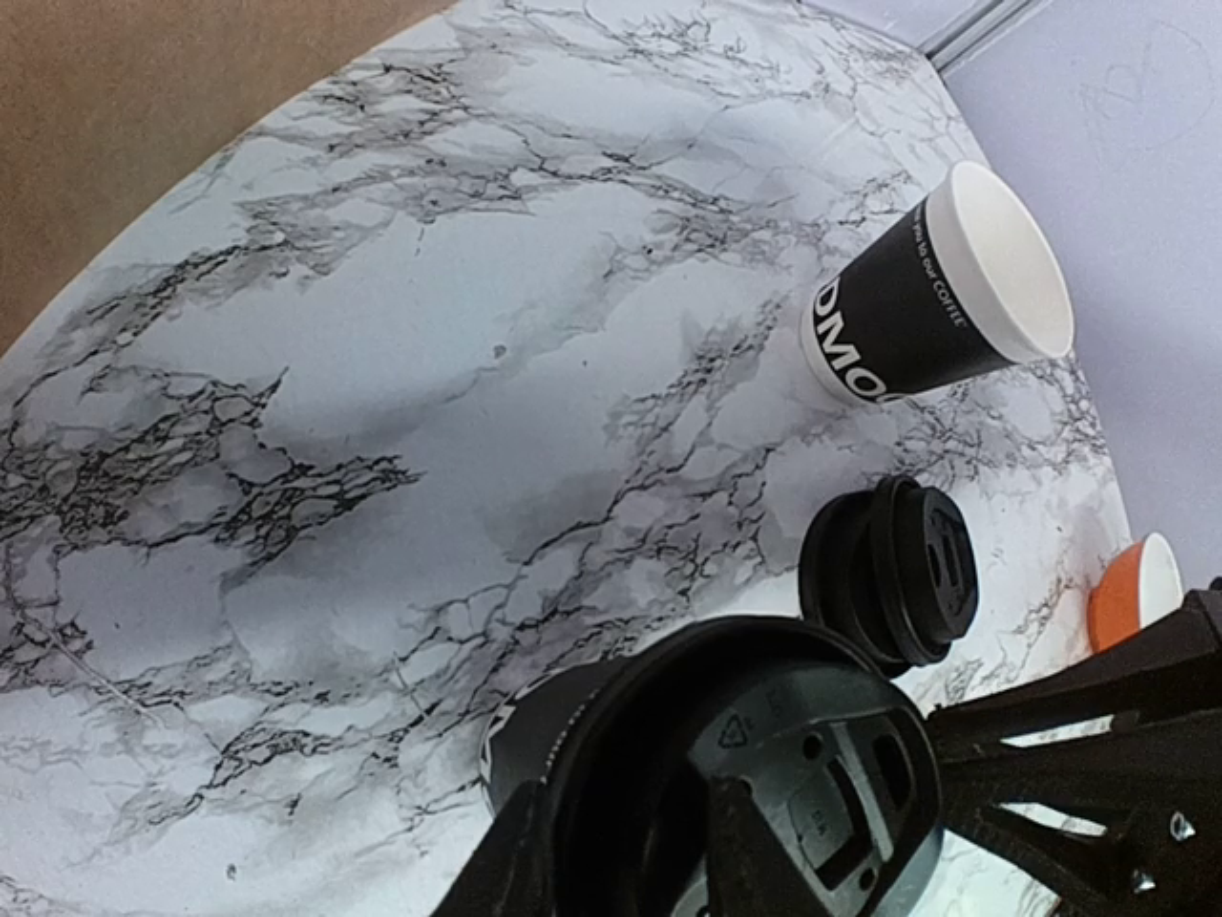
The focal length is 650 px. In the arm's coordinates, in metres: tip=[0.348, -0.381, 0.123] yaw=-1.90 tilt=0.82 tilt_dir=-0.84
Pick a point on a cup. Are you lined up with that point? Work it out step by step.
Cup: at (957, 297)
Spot straight below the gripper: (628, 806)
Error right in the image ≈ 0.152 m
Error up in the image ≈ 0.143 m
Image right, in the arm's axes = (cos(yaw), sin(yaw)) = (cos(-1.90), sin(-1.90)) = (-0.323, -0.946)
Image up, in the arm's axes = (-sin(yaw), cos(yaw)) = (0.946, -0.323)
Move = error right × image right + error up × image up = 0.152 × (-0.323, -0.946) + 0.143 × (0.946, -0.323) = (0.086, -0.190) m
Target = tip + move = (0.348, -0.381) + (0.086, -0.190) = (0.434, -0.571) m
Length of the move = √(0.086² + (-0.190)²) = 0.209 m
Lined up (within 0.02 m)? 0.209 ≥ 0.02, so no
